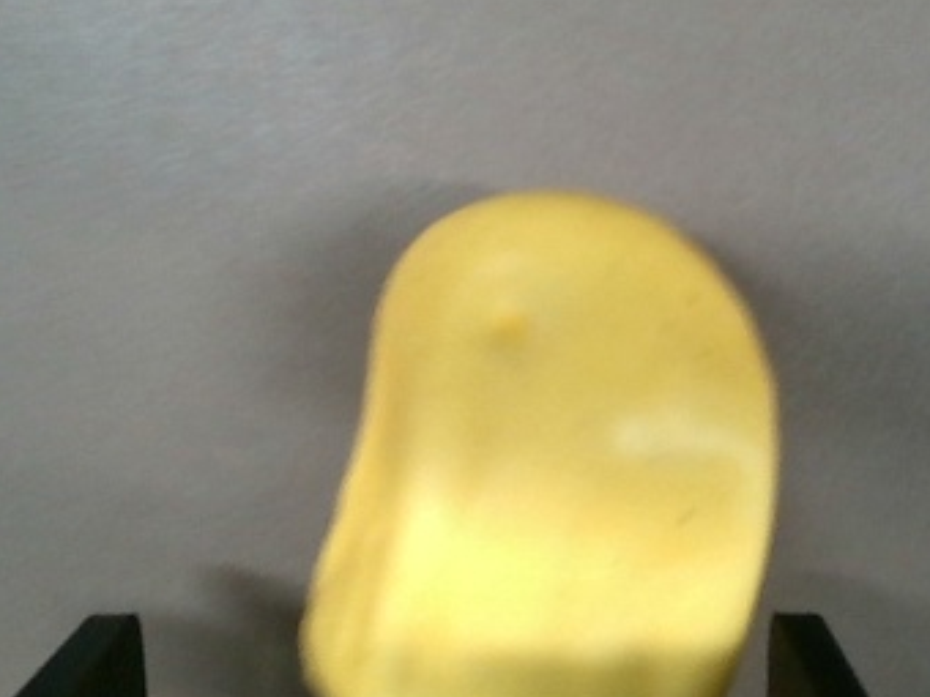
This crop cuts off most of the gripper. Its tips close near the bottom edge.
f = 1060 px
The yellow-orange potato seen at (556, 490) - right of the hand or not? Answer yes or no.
yes

